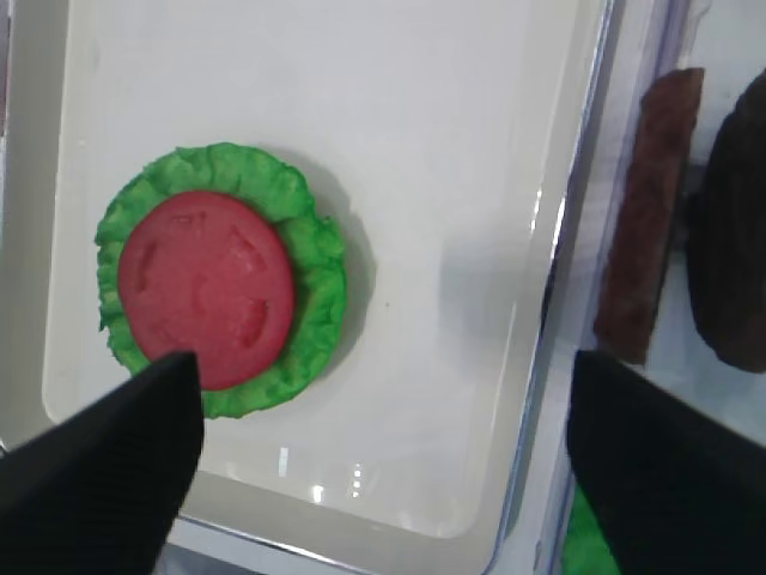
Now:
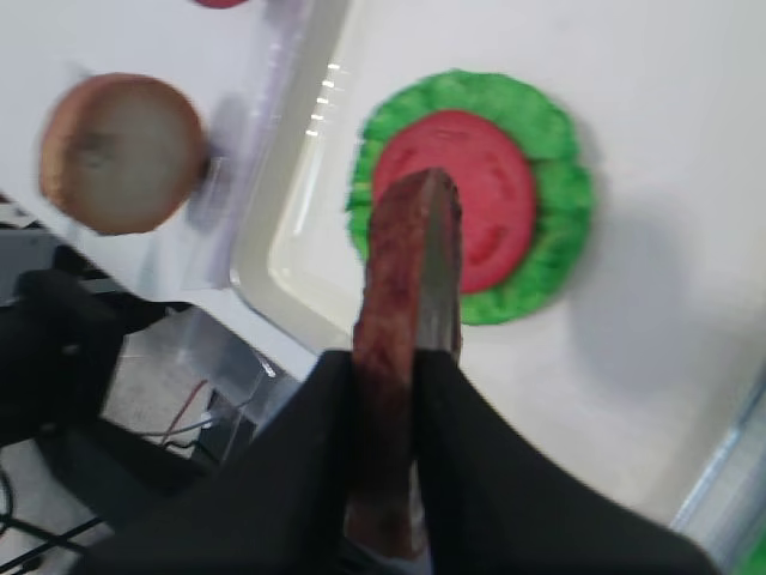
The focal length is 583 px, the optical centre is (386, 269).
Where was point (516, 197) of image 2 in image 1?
[269, 264]
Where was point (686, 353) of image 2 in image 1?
[480, 369]
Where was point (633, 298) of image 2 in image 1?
[418, 330]
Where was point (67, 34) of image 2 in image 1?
out of view
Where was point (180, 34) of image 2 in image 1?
out of view
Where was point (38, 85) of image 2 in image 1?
out of view
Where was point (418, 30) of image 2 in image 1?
[132, 118]
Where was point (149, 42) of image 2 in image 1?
out of view
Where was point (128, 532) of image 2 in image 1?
on the gripper
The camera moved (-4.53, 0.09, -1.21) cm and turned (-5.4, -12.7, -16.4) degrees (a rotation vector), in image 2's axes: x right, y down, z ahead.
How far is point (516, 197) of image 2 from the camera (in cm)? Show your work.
Same point in image 1: (269, 264)
Lens distortion: small
Corrected for the turn = (269, 264) rotated by (5.4, 12.7, 16.4) degrees = (412, 196)
Shift in x = 412 - 516 = -104 px
Pixels from centre = 412 - 386 = 26 px
Depth = (focal length · move right - pixels from centre · move ahead) / shift = (583 · (-4.53) - 26 · (-1.21)) / (-104) = (-2640.99 - (-31.46)) / (-104) = -2609.53 / (-104) = 25.1 cm
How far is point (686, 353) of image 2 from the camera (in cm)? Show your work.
Same point in image 1: (480, 369)
Lens distortion: small
Corrected for the turn = (480, 369) rotated by (5.4, 12.7, 16.4) degrees = (589, 360)
Shift in x = 589 - 686 = -97 px
Pixels from centre = 589 - 386 = 203 px
Depth = (focal length · move right - pixels from centre · move ahead) / shift = (583 · (-4.53) - 203 · (-1.21)) / (-97) = (-2640.99 - (-245.63)) / (-97) = -2395.36 / (-97) = 24.7 cm
